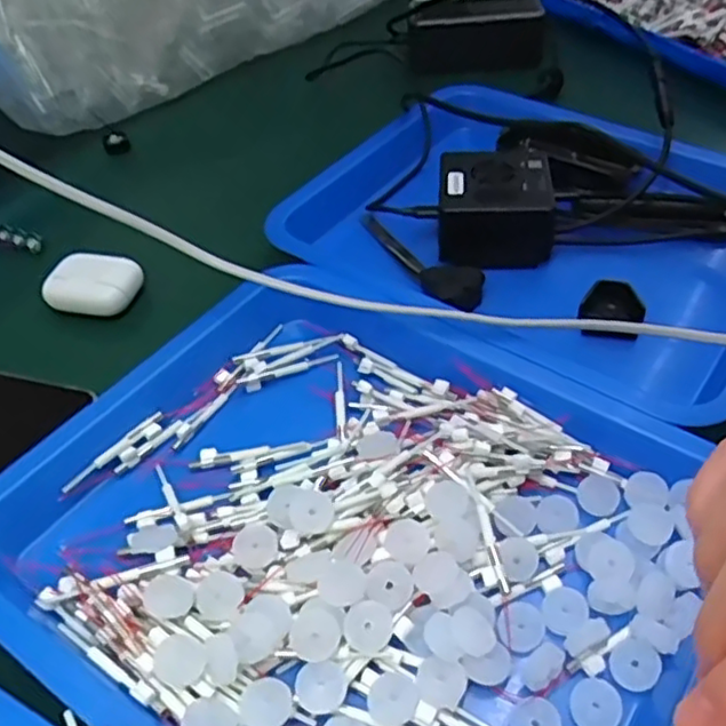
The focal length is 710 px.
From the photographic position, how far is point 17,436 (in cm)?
60.5

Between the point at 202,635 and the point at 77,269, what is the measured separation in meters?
0.27

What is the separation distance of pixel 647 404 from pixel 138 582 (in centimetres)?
26.6

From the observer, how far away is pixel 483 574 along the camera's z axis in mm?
323

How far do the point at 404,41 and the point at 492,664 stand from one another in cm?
59.7

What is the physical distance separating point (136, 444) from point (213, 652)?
136mm

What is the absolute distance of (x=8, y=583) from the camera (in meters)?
0.34

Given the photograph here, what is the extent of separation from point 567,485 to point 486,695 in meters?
0.12

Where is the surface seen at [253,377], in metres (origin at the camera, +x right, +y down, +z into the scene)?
(-0.064, 0.009, 0.426)

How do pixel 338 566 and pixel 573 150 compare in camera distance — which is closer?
pixel 338 566

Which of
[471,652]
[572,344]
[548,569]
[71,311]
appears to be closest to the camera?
[471,652]

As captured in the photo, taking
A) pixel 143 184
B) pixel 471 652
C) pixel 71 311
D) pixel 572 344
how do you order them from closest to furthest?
1. pixel 471 652
2. pixel 572 344
3. pixel 71 311
4. pixel 143 184

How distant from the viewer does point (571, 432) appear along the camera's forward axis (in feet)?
1.22

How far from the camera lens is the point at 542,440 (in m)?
0.36

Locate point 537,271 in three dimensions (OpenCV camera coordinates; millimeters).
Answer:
(123, -64, 487)

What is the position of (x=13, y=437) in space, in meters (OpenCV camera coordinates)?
(-0.285, 0.061, 0.604)

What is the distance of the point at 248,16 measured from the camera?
2.258ft

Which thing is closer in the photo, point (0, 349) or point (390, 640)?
point (390, 640)

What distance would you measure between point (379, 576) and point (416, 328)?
0.504 ft

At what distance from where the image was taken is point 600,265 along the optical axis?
49.2 cm

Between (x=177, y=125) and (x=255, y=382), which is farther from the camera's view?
(x=177, y=125)

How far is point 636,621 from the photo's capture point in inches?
11.84

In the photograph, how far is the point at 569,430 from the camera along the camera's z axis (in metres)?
0.37
